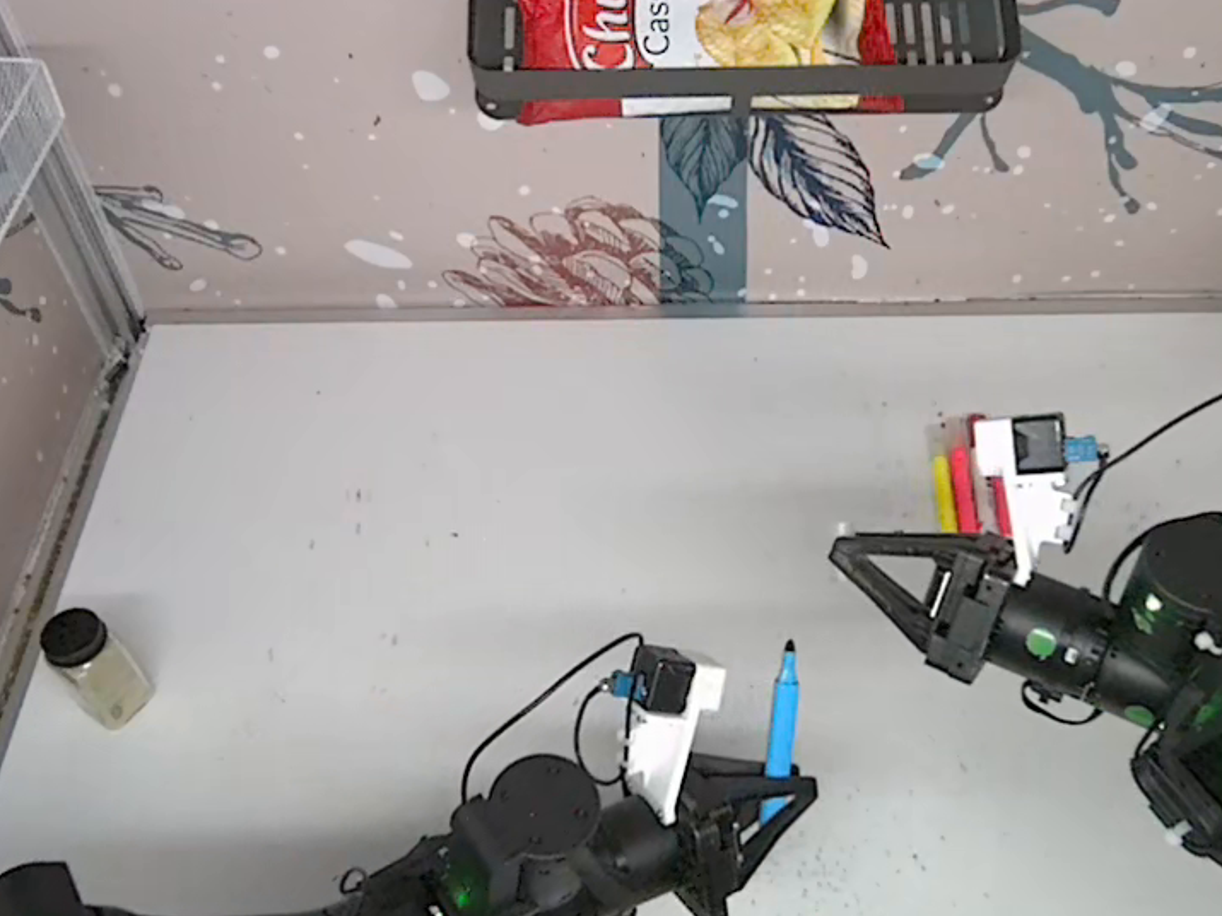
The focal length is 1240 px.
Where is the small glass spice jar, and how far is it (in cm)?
(84, 651), 88.1 cm
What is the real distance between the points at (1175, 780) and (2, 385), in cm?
97.2
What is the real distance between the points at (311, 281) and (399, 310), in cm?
9.1
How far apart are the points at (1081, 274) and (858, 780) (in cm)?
60.2
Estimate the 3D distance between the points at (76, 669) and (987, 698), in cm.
67.8
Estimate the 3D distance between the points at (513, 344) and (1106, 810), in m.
0.69
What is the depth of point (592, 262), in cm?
123.7
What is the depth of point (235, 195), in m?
1.18
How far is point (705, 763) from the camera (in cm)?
74.2
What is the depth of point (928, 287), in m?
1.26
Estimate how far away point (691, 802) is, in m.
0.69
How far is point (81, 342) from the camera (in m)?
1.24
